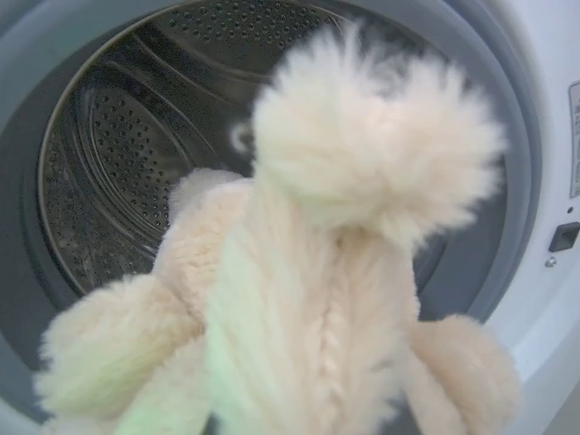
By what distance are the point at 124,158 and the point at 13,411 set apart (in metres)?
0.385

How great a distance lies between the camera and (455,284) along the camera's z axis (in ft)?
0.759

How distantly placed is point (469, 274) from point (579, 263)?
3.75 inches

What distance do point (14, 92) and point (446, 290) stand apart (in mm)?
285

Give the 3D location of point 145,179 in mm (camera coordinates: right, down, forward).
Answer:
(-236, -62, 507)

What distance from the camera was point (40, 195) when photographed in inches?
8.15

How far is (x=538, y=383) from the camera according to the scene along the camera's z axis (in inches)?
10.16

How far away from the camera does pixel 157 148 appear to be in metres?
0.491

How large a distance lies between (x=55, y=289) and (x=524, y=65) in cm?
32.0

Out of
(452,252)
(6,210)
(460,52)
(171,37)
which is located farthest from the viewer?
(171,37)

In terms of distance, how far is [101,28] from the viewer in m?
0.105

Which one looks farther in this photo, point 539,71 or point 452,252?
point 452,252

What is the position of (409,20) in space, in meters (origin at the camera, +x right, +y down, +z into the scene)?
(0.050, -0.083, 0.117)

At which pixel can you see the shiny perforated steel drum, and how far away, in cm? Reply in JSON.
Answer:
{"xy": [113, 180], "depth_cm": 49.6}

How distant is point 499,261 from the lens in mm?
196

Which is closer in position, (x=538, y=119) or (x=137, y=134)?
(x=538, y=119)

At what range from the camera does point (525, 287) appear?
8.66 inches

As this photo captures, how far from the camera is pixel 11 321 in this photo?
0.164m
